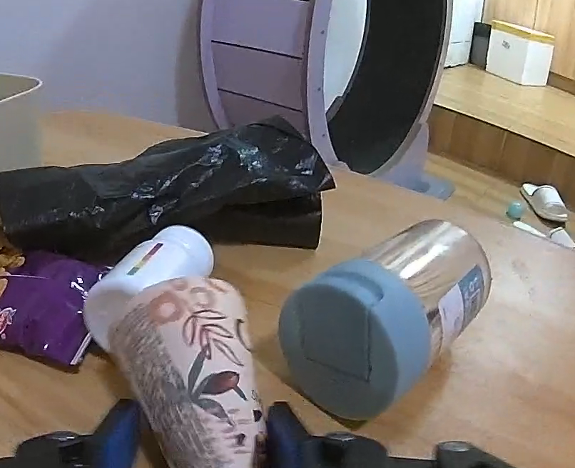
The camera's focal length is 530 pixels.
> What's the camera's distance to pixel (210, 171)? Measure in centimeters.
23.5 cm
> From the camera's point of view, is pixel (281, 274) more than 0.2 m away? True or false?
true
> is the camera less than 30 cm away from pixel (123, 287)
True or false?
true
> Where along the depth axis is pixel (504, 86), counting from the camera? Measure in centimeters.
249.2 cm
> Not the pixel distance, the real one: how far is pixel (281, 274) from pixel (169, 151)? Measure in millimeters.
79 mm
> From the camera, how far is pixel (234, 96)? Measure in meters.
1.092 m
